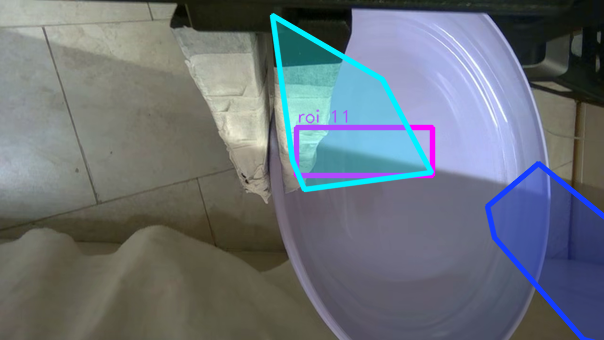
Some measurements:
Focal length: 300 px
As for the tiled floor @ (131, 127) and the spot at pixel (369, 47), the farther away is the tiled floor @ (131, 127).
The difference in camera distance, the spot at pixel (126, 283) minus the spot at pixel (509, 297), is 3.5 inches.
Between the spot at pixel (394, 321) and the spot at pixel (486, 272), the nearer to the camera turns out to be the spot at pixel (394, 321).
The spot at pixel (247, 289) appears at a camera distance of 12.0 inches.
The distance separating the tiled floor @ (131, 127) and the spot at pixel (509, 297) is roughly 25.2 inches.
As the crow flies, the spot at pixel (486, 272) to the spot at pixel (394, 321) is 3.0 inches.
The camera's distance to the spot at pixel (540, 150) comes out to 7.8 inches.
